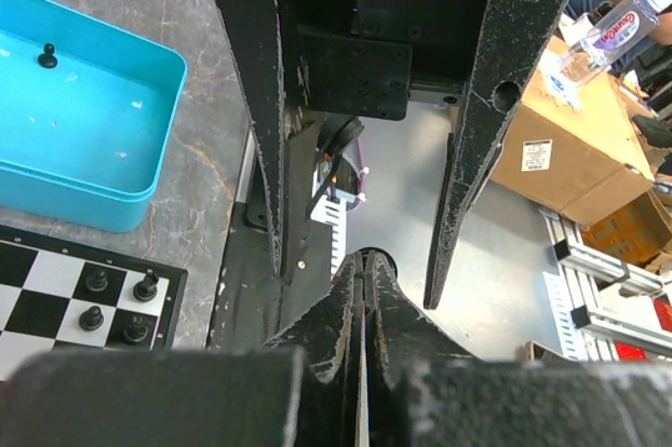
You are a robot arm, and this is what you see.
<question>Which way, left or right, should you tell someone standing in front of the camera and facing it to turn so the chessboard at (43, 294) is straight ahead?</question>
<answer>Right</answer>
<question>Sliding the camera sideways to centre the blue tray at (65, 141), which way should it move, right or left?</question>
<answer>Left</answer>
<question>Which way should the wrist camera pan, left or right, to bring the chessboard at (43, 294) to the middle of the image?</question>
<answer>Left</answer>
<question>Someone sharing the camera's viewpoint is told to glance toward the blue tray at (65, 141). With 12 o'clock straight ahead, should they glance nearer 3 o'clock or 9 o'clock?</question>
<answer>9 o'clock</answer>
